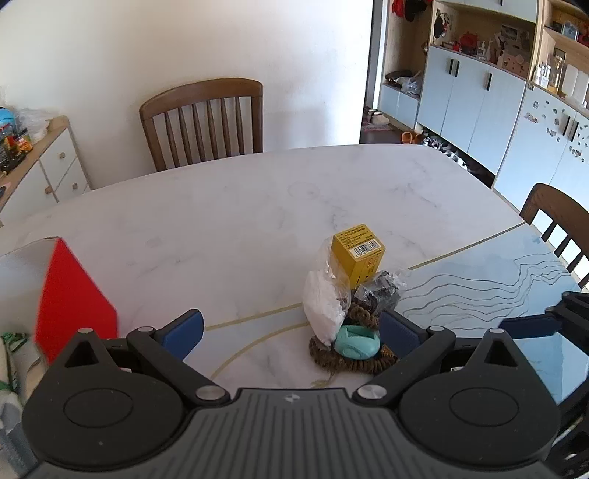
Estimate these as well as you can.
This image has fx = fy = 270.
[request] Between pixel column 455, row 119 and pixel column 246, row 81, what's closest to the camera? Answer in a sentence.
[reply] In the depth comparison of pixel column 455, row 119 and pixel column 246, row 81, the closer one is pixel column 246, row 81.
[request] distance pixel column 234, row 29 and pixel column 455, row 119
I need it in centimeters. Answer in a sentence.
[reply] The real-world distance between pixel column 234, row 29 and pixel column 455, row 119 is approximately 189 centimeters.
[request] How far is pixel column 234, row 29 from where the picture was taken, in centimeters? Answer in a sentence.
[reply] In camera coordinates, pixel column 234, row 29 has a depth of 76 centimeters.
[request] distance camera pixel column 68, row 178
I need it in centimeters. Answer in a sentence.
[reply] Pixel column 68, row 178 sits 72 centimeters from the camera.
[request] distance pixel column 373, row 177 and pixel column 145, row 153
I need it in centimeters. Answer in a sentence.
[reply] Measured in 3D, the distance from pixel column 373, row 177 to pixel column 145, row 153 is 95 centimeters.
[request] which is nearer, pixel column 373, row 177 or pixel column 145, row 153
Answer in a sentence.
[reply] Weighing pixel column 373, row 177 against pixel column 145, row 153 for camera distance, the nearer is pixel column 373, row 177.
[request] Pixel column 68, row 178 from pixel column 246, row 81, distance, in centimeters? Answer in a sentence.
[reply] A string stretched from pixel column 68, row 178 to pixel column 246, row 81 would measure 73 centimeters.
